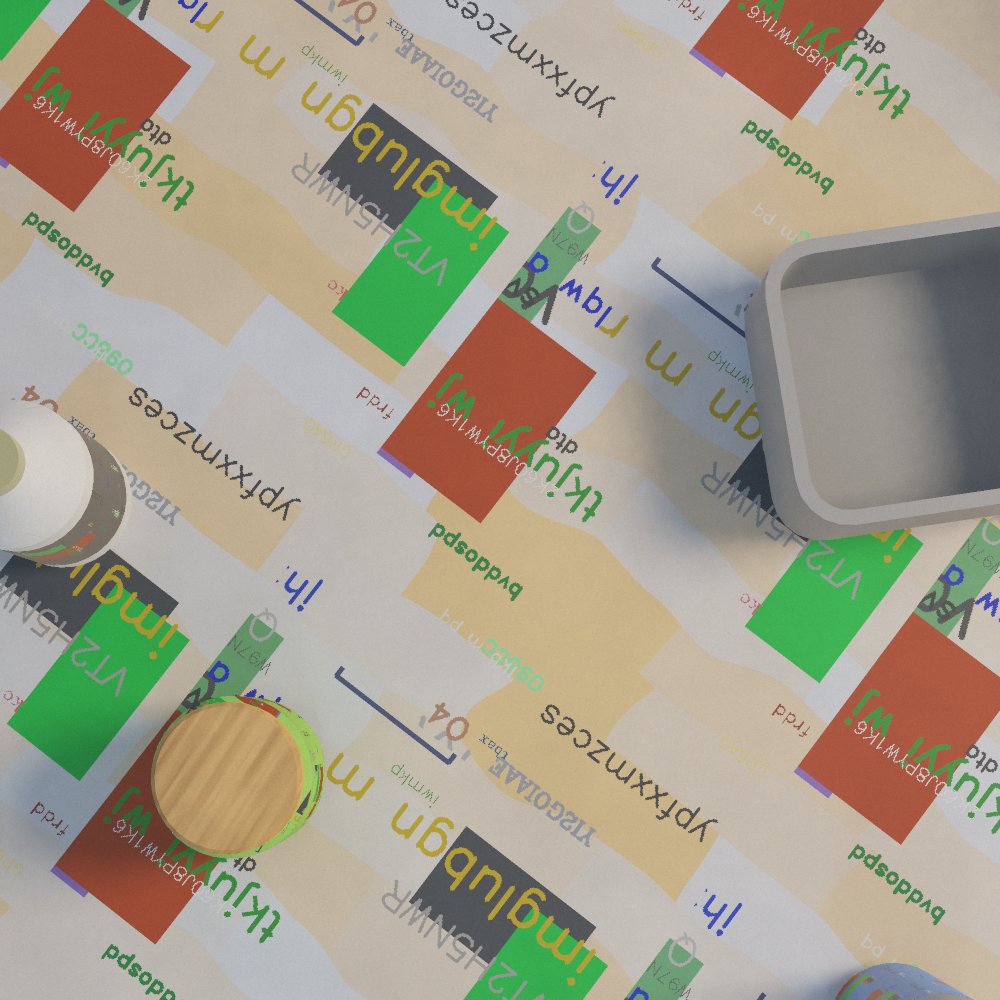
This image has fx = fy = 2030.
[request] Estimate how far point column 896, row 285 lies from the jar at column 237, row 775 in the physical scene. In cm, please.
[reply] 42.1 cm.
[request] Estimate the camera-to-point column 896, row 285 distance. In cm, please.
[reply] 105.0 cm.
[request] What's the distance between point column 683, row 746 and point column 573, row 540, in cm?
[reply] 11.8 cm.
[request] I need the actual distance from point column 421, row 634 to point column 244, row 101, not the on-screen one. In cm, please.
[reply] 29.4 cm.
